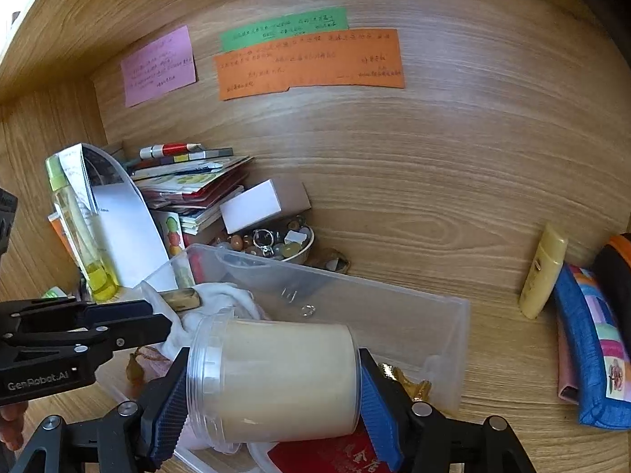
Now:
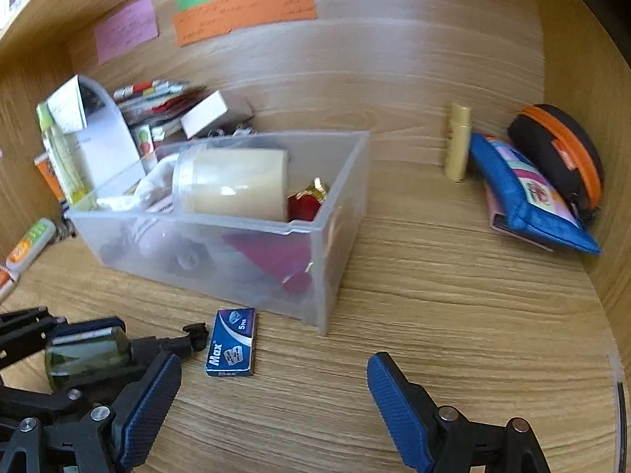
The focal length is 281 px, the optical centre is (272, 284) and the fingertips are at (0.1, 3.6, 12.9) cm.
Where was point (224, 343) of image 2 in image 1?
out of view
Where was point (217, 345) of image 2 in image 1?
out of view
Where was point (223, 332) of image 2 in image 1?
out of view
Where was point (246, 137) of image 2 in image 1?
[301, 264]
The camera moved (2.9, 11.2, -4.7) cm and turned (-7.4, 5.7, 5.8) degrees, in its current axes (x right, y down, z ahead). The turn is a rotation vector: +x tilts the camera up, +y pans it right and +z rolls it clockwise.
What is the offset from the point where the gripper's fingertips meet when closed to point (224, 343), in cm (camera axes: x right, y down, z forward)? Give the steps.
In image 1: out of view, so can't triangulate
Depth by eye ≈ 16.8 cm
Right of the camera = (x − centre x) × depth ÷ focal length = (224 − 272) × 16.8 ÷ 281 = -2.9 cm
Down from the camera = (y − centre y) × depth ÷ focal length = (343 − 284) × 16.8 ÷ 281 = 3.5 cm
Offset = (right, down, depth) − fingertips = (-2.9, 3.5, 16.8) − (0.1, 3.6, 12.9) = (-3.0, -0.1, 3.9) cm
Is that point where the fingertips would close? no
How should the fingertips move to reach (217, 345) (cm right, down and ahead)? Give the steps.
In image 1: out of view, so can't triangulate
Depth by eye ≈ 16.7 cm
Right of the camera ≈ -3.4 cm
Down from the camera ≈ 3.7 cm
Offset = (right, down, depth) − fingertips = (-3.4, 3.7, 16.7) − (0.1, 3.6, 12.9) = (-3.5, 0.1, 3.8) cm
Is that point where the fingertips would close? no
